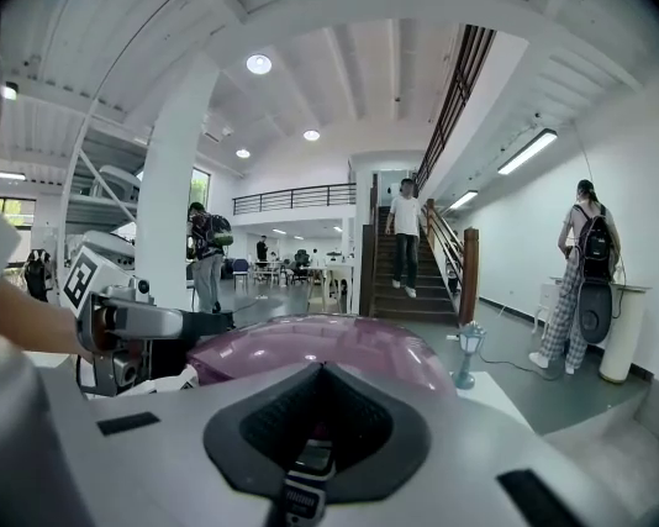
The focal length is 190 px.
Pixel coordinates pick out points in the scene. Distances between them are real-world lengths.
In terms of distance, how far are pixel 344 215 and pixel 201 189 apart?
571.3 centimetres

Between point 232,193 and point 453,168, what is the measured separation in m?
8.167

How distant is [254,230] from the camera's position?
7869 millimetres

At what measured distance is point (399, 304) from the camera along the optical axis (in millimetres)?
2639

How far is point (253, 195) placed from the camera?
743.2 centimetres

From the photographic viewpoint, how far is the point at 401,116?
18.384 feet

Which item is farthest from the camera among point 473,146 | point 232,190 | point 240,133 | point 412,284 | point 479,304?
point 232,190

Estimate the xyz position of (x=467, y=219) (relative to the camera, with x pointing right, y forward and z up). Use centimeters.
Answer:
(369.3, 431.0, 122.6)

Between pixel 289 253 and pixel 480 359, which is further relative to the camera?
pixel 289 253

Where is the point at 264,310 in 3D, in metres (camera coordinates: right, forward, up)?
(-1.089, 2.964, -0.783)

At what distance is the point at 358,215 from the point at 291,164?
6.019 m

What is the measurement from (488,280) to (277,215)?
7.122m

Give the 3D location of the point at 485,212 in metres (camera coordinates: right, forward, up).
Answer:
(3.462, 3.384, 1.158)

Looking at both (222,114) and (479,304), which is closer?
(479,304)

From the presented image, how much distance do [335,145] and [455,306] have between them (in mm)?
6937

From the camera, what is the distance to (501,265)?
284.4 cm

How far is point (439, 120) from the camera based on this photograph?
9.439ft

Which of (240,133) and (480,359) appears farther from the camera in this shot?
(240,133)

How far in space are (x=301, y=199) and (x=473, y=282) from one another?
6446 millimetres

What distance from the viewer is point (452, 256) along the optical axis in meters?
2.931

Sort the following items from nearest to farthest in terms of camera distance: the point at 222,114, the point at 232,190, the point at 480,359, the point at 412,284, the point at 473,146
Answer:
the point at 480,359 < the point at 473,146 < the point at 412,284 < the point at 222,114 < the point at 232,190

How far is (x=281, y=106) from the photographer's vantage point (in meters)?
5.230

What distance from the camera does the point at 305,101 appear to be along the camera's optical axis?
5158mm
